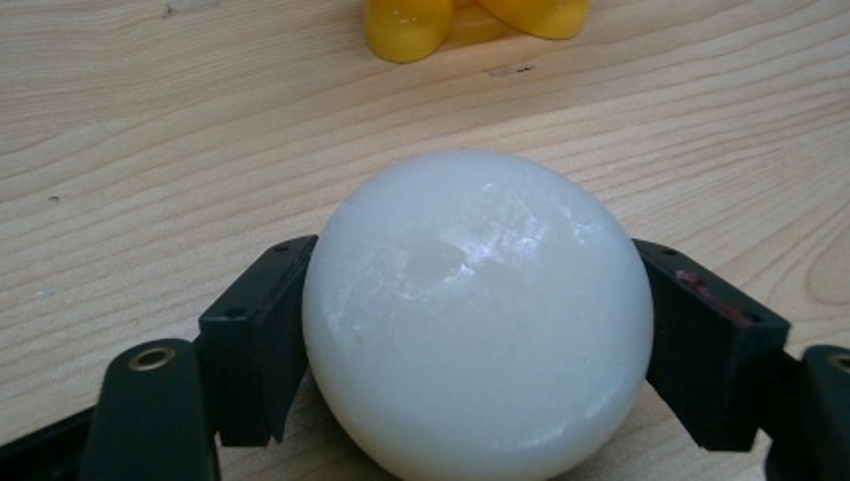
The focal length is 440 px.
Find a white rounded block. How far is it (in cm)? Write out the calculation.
Position in the image: (480, 301)
Edge pixels: (305, 315), (650, 315)
Span in the image = 650 - 305 = 345 px
Physical span ≈ 6.0 cm
Depth = focal length · physical span / span in the image = 440 · 6.0 / 345 = 7.7 cm
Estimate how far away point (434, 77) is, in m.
0.156
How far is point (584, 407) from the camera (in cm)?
6.7
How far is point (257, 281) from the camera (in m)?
0.077
